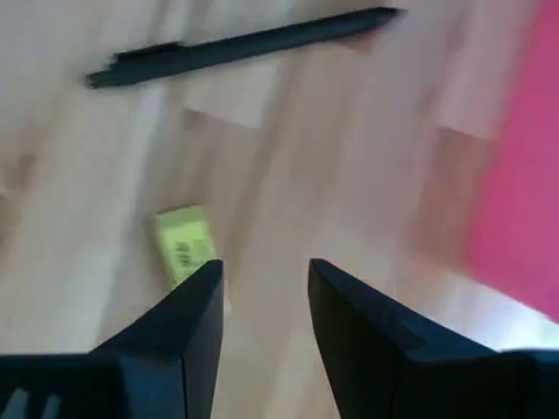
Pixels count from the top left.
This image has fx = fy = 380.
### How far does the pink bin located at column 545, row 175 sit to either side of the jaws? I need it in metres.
Right by 0.155 metres.

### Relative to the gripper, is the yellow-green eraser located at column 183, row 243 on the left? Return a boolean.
True

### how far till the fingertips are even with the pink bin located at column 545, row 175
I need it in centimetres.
10.0 centimetres.

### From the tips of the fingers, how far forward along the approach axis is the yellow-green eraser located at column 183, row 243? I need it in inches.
2.2 inches.

